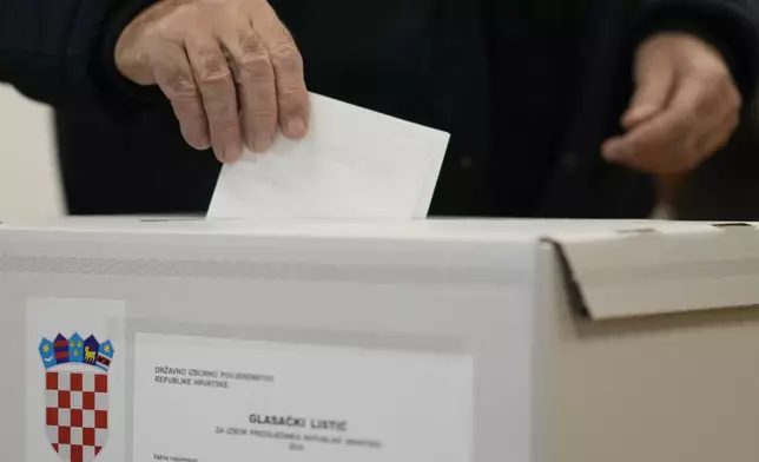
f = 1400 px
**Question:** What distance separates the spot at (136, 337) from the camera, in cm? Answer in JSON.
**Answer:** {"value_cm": 74.2}

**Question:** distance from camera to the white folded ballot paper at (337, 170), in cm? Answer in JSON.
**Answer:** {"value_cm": 86.4}

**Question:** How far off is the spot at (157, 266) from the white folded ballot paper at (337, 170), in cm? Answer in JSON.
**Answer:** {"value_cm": 16.4}

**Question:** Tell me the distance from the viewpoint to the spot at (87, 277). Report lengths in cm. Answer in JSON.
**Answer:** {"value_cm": 75.4}

